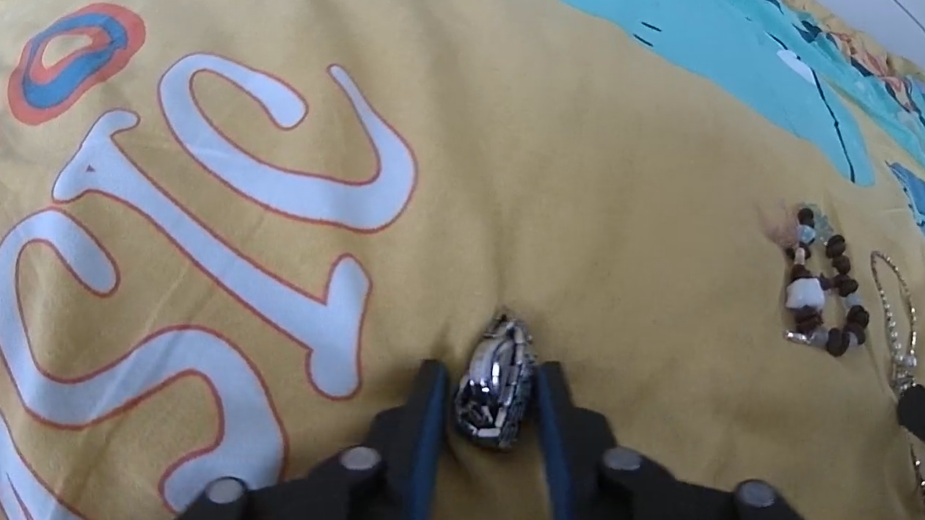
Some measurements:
versus the metal watch, the yellow bed cover at (572, 128) in camera depth: farther
The vertical direction in the picture that takes the yellow bed cover at (572, 128) to the metal watch is down.
